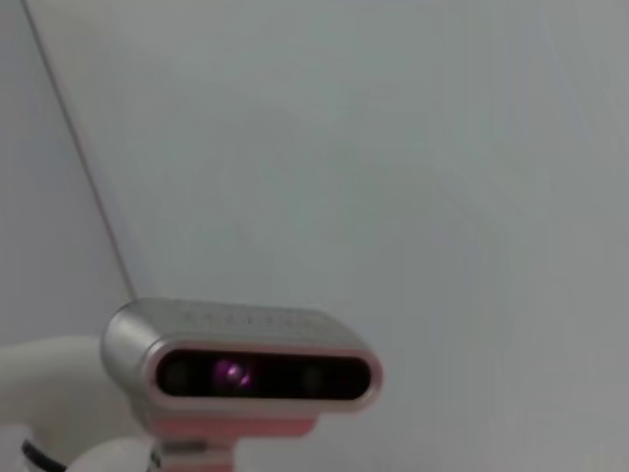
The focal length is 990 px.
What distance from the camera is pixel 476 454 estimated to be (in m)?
0.905

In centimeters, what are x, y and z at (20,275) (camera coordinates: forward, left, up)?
(171.4, 50.2, -6.7)

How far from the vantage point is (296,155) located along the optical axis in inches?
42.30

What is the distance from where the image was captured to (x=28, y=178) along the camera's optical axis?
178.0 centimetres

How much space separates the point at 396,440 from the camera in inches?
39.94

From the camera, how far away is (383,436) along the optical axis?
40.73 inches

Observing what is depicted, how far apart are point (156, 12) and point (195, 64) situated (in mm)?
138

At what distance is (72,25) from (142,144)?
0.338 metres

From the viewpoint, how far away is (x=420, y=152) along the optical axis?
87.9 centimetres

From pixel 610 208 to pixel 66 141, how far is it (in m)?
1.305

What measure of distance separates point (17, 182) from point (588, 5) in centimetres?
130.8

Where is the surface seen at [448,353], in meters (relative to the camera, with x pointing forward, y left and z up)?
(0.908, -0.123, -0.108)

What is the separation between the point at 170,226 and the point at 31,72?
1.963ft

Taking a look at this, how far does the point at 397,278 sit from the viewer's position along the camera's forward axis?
0.952m

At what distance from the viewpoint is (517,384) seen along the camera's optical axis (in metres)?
0.838

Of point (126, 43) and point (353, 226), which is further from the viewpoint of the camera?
point (126, 43)

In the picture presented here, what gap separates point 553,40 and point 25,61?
1371mm

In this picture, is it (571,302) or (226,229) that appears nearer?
(571,302)

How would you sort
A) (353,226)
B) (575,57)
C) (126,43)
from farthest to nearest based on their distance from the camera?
(126,43)
(353,226)
(575,57)

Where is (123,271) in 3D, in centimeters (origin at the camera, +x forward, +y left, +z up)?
(173.8, 33.3, -6.3)

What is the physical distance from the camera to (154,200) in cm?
149.3

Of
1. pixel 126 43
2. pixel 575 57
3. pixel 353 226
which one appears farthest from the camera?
pixel 126 43

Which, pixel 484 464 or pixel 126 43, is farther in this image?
pixel 126 43
